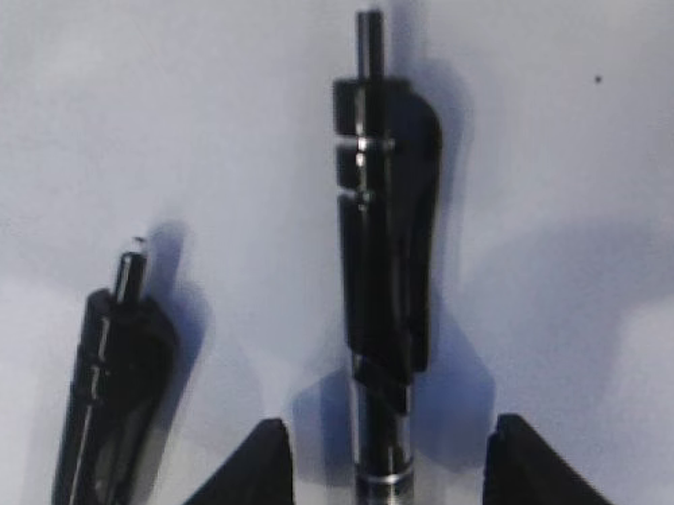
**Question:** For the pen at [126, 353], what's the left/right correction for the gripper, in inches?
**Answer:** 1.7 inches to the left.

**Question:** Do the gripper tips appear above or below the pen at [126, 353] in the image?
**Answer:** Below.

